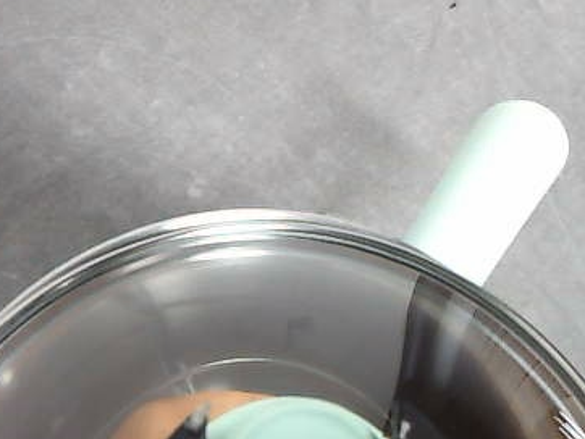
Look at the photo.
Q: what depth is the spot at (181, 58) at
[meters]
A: That's 0.378 meters.
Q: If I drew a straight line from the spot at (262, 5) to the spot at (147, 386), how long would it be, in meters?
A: About 0.278 meters.
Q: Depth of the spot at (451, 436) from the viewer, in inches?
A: About 6.7 inches.
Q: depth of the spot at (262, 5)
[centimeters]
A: Depth: 40.0 centimeters.
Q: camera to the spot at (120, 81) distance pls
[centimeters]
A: Estimated at 36.7 centimeters.
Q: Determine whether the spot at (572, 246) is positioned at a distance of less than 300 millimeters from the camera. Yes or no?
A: no
